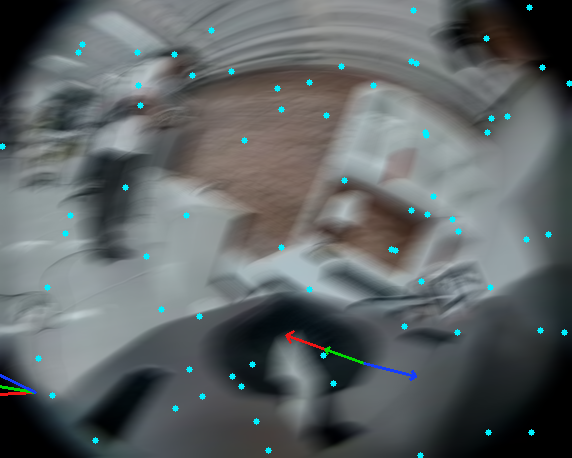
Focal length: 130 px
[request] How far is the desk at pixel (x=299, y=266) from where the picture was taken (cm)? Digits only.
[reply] 48.4
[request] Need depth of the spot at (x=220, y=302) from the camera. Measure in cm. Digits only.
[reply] 99.4
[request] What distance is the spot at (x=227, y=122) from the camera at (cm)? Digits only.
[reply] 126.1
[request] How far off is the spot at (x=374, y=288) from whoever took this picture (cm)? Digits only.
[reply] 47.1
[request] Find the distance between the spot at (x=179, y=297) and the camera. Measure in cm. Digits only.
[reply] 78.0
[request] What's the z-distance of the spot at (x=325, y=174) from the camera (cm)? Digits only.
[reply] 94.4
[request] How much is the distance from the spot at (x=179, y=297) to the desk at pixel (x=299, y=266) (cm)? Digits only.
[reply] 96.4
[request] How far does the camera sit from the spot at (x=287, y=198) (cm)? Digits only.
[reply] 104.5
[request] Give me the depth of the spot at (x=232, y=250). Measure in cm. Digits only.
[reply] 122.7
